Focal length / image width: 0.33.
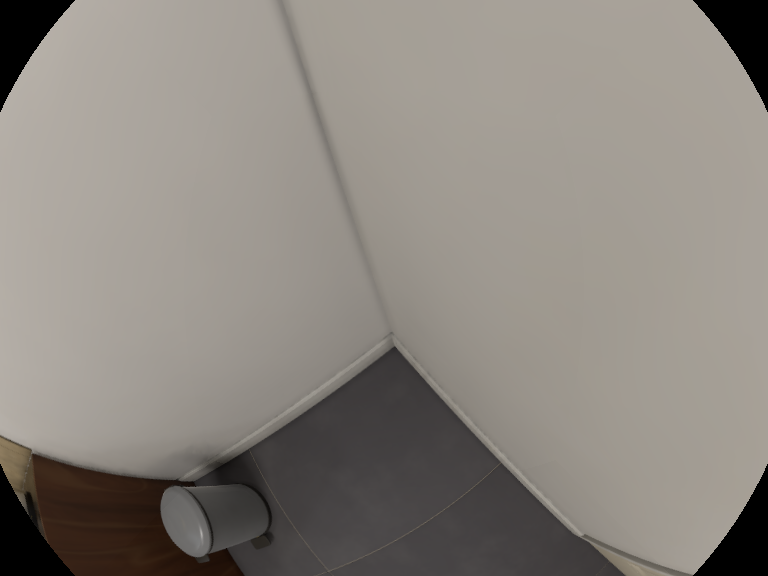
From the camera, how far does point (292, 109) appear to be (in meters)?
0.263

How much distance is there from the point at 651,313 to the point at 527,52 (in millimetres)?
154

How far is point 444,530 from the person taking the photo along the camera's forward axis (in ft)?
1.840

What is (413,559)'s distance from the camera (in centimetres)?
50.7

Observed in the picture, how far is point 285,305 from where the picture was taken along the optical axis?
494 mm

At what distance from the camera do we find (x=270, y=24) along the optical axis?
16.0 cm

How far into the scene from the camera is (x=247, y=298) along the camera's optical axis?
41.9 cm

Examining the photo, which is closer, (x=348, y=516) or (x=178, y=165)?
(x=178, y=165)

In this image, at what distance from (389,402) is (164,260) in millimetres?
814

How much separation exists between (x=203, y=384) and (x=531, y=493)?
1057 millimetres

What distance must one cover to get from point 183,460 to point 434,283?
42.66 inches

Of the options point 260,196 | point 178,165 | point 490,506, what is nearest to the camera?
point 178,165

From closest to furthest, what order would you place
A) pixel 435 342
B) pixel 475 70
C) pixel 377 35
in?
pixel 475 70 → pixel 377 35 → pixel 435 342

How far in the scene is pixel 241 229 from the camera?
333mm

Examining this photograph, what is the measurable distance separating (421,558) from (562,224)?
1033 mm

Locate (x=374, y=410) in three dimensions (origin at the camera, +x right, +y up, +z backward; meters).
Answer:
(-0.034, -0.443, -0.848)

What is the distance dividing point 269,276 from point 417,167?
32.9 cm

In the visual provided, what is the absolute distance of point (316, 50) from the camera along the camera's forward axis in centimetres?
18.5

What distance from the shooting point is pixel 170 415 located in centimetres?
43.8

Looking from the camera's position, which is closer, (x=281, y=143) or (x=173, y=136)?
(x=173, y=136)

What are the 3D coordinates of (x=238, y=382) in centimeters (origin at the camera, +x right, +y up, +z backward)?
(-37.0, -24.0, -54.3)

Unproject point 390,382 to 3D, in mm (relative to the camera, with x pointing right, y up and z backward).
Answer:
(24, -349, -897)
